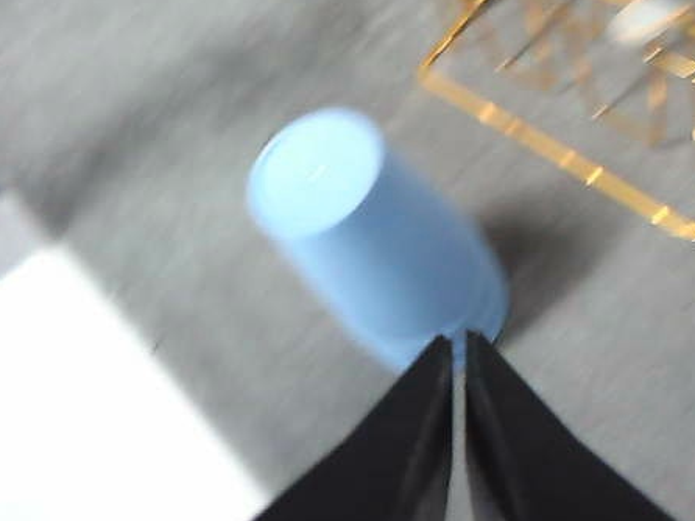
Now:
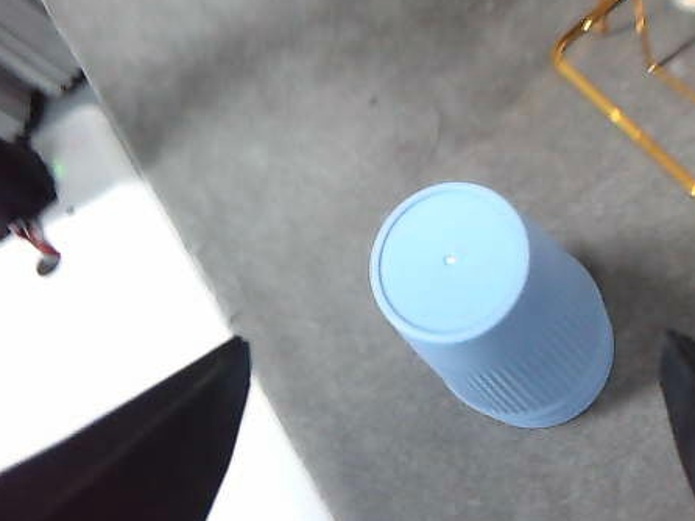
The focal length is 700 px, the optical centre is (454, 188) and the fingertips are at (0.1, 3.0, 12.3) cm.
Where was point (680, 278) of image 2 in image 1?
[551, 224]
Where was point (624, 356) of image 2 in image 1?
[515, 297]
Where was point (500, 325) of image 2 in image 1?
[366, 208]
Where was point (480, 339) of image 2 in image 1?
[351, 222]
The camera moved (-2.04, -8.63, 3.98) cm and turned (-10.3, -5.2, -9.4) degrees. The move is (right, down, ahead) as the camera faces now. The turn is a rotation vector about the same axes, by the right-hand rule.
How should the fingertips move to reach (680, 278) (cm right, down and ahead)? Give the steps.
In image 1: (551, 224)
Lens distortion: small
With the camera's turn undone = (551, 224) rotated by (10.3, 5.2, 9.4) degrees = (620, 119)
Parallax in y = 119 - 278 = -159 px
Pixels from centre = 119 - 188 = -69 px
Depth = (focal length · move down - pixels from centre · move ahead) / parallax = (700 · (-8.63) - (-69) · 3.98) / (-159) = (-6041 - (-274.62)) / (-159) = -5766.38 / (-159) = 36.3 cm
Right of the camera = (x - centre x) · depth / focal length = (680 - 454) · 36.3 / 700 = 11.7 cm
Down from the camera = (y - centre y) · depth / focal length = (278 - 188) · 36.3 / 700 = 4.7 cm
From the fingertips = (right, down, depth) - fingertips = (11.7, 4.7, 36.3) - (0.1, 3.0, 12.3) = (11.6, 1.7, 24.0) cm
If I closed now, would that point be between the fingertips? no
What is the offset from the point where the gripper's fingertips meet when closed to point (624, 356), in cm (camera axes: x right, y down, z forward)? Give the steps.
In image 1: (515, 297)
Lens distortion: small
With the camera's turn undone = (515, 297) rotated by (10.3, 5.2, 9.4) degrees = (570, 185)
Parallax in y = 185 - 356 = -171 px
Pixels from centre = 185 - 188 = -3 px
Depth = (focal length · move down - pixels from centre · move ahead) / parallax = (700 · (-8.63) - (-3) · 3.98) / (-171) = (-6041 - (-11.94)) / (-171) = -6029.06 / (-171) = 35.3 cm
Right of the camera = (x - centre x) · depth / focal length = (624 - 454) · 35.3 / 700 = 8.6 cm
Down from the camera = (y - centre y) · depth / focal length = (356 - 188) · 35.3 / 700 = 8.5 cm
From the fingertips = (right, down, depth) - fingertips = (8.6, 8.5, 35.3) - (0.1, 3.0, 12.3) = (8.5, 5.5, 23.0) cm
If I closed now, would that point be between the fingertips? no
